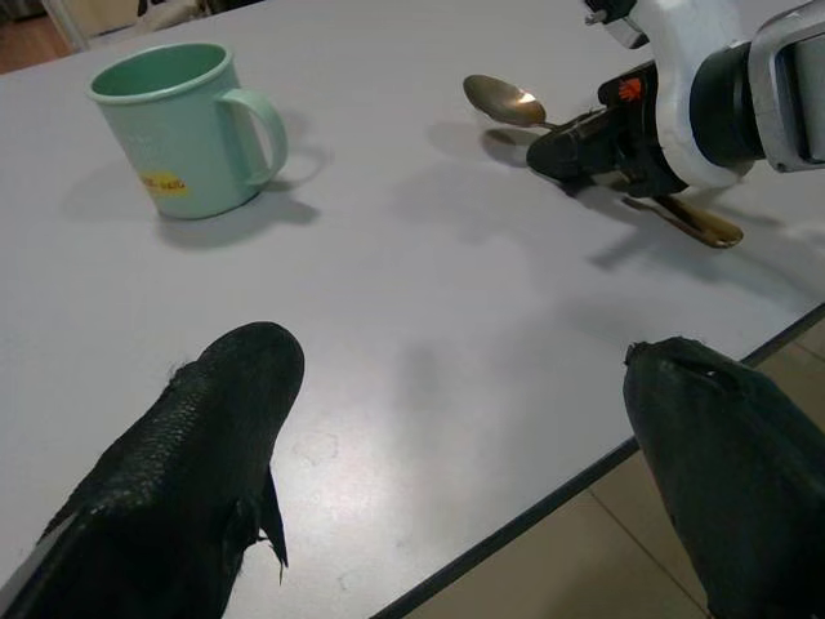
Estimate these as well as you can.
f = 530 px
How wide is the brass-coloured spoon at (507, 101) from the gripper's point of view?
Roughly 2.6 centimeters.
How long is the brass-coloured spoon at (507, 101)?
Roughly 5.9 centimeters.
From the camera, how far is the brass-coloured spoon at (507, 101)?
Roughly 33.5 centimeters.
